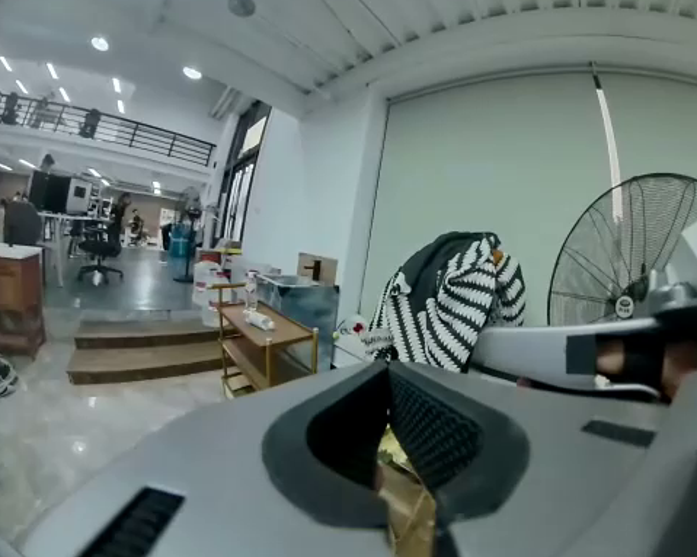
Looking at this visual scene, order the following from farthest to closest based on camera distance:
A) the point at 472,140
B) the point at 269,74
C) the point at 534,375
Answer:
the point at 269,74
the point at 472,140
the point at 534,375

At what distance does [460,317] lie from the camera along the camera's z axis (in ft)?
2.27

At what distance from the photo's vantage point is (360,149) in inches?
65.23

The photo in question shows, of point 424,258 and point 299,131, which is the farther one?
point 299,131

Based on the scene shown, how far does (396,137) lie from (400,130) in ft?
0.25

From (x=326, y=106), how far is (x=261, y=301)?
212.0 centimetres

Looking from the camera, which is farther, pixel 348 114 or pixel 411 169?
pixel 348 114

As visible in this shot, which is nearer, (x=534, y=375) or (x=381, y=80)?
(x=534, y=375)

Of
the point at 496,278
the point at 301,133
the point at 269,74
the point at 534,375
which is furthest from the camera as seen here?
the point at 301,133

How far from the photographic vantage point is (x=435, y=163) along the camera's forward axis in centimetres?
139.7

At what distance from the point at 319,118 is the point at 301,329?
7.359 feet

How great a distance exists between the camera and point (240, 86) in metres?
1.69

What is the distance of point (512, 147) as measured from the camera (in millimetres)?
1004

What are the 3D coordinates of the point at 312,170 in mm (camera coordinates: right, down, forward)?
(-394, -1087, 2095)

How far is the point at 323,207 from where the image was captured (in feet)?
6.36

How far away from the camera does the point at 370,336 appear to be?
38.74 inches

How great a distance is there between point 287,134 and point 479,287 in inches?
115.85

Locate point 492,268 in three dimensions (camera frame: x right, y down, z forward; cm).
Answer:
(51.5, -2.9, 68.8)

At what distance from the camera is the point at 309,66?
164.0cm

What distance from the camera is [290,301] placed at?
142.8 centimetres

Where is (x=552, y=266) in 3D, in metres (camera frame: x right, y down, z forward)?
(1.114, -0.042, 0.908)

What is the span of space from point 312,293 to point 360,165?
1081 mm

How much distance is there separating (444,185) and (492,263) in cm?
90.4
